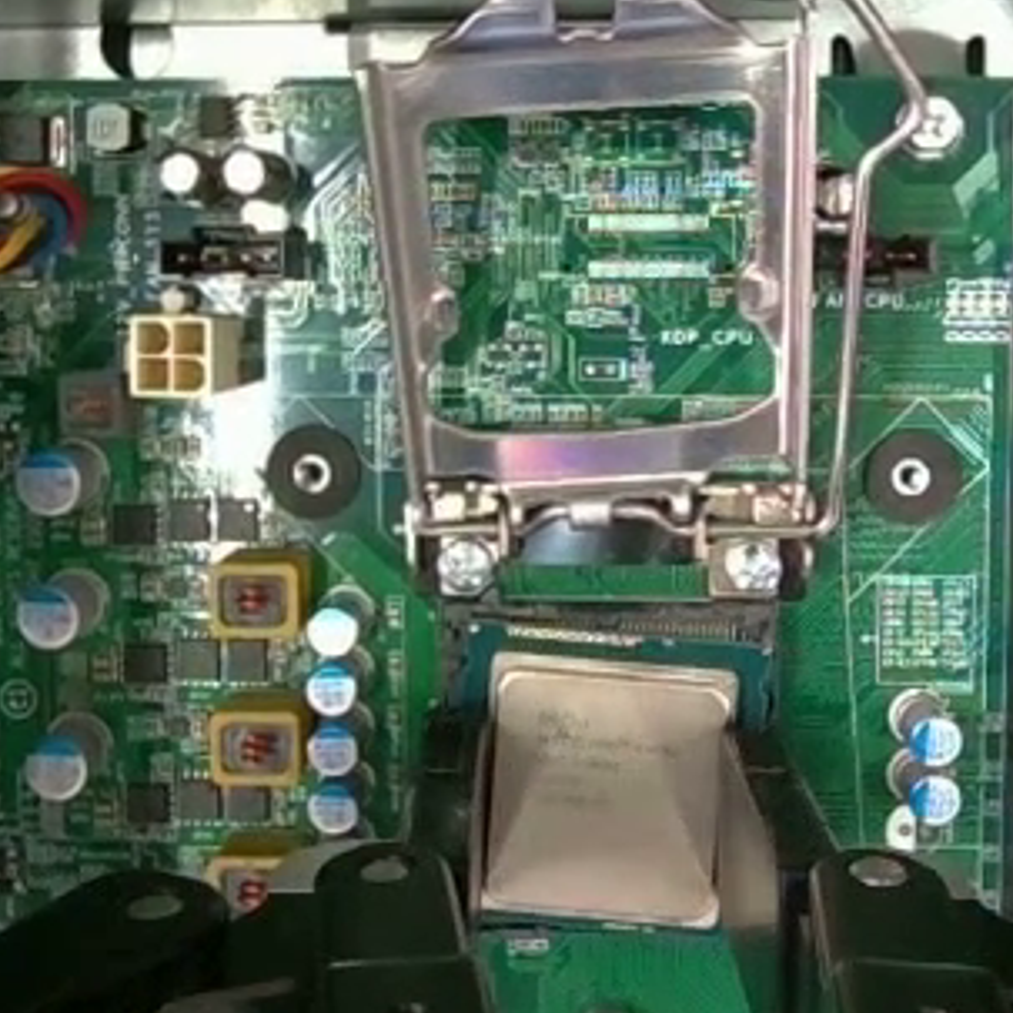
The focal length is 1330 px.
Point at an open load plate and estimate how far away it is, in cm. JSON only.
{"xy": [399, 285], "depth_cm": 14.7}
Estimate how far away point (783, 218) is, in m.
0.144
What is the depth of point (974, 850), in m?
0.167
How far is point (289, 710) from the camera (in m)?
0.162
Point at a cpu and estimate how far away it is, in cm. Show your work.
Pixel: (613, 787)
Endpoints: (595, 920), (616, 666)
Apparent span = sqrt((616 - 595)**2 + (920 - 666)**2) = 255 px
Physical span ~ 3.2 cm
Depth = focal length * physical span / apparent span = 1330 * 3.2 / 255 = 16.7 cm
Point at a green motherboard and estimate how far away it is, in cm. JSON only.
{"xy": [964, 640], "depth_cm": 16.6}
